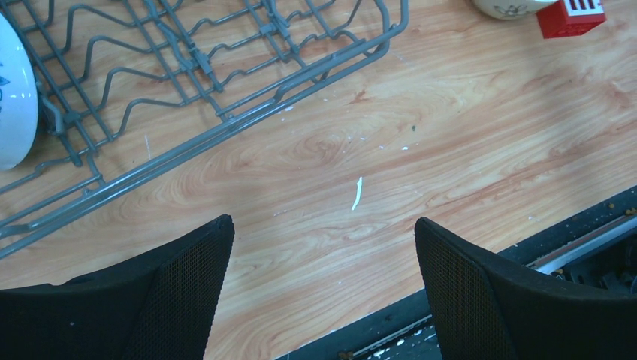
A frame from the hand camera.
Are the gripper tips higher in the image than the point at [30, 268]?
yes

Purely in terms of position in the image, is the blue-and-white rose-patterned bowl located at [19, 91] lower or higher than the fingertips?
higher

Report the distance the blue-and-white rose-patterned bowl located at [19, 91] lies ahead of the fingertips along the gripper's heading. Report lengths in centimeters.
8.7 centimeters

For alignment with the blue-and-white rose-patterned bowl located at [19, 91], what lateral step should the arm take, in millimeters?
left: 192 millimeters

